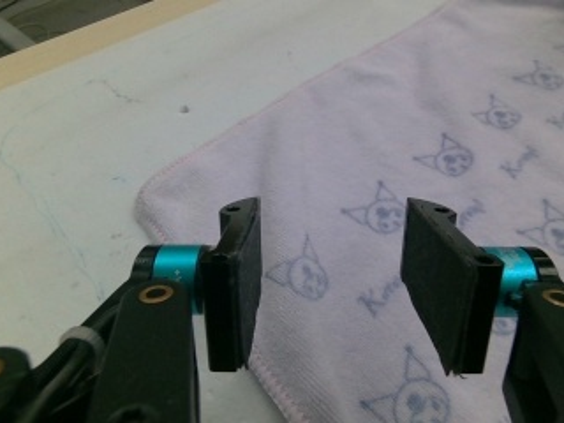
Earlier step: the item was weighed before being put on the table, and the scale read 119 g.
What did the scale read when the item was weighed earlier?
119 g
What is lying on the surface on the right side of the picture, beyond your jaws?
A pale lilac printed cloth.
If I'm looking through this camera, how far away is the point at [168, 326]? Round it.
6 cm.
Check: the point at [189, 168] nearer than 10 cm to camera? Reply YES or NO.
NO.
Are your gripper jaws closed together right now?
No, they're apart.
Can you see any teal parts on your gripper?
Yes, there is a shiny teal part on each side of the gripper.
